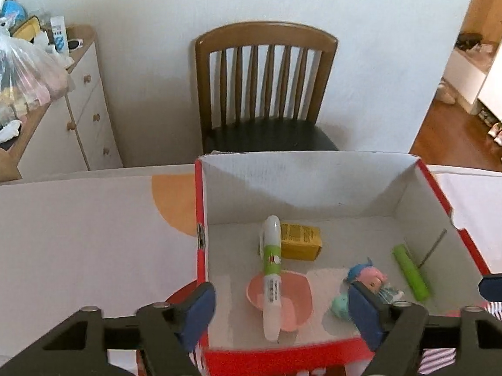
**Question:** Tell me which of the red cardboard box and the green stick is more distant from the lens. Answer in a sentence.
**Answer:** The green stick is deeper.

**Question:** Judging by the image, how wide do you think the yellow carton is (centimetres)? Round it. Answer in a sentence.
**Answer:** I'd say 5 centimeters.

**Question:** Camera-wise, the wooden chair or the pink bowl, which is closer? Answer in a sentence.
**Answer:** Pretty sure it's the pink bowl.

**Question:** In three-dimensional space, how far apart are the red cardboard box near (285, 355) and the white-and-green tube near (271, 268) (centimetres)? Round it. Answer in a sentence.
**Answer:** It comes to 12 centimeters.

